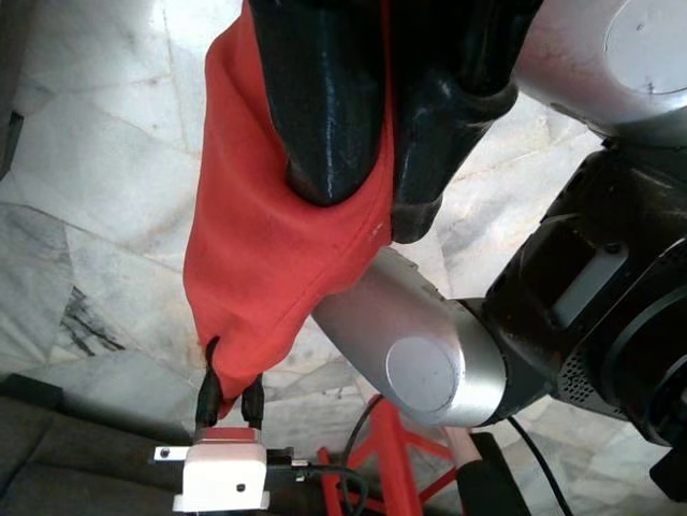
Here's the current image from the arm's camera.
the spot at pixel [166, 329] range from camera: 103.9 centimeters
sensor-to-spot at pixel [47, 165] distance: 84.7 centimeters
depth of the spot at pixel [135, 29]: 74.1 centimeters
the spot at pixel [384, 269] distance from lens: 33.1 centimeters
the spot at pixel [166, 329]–the spot at pixel [135, 29] distance: 65.6 centimeters
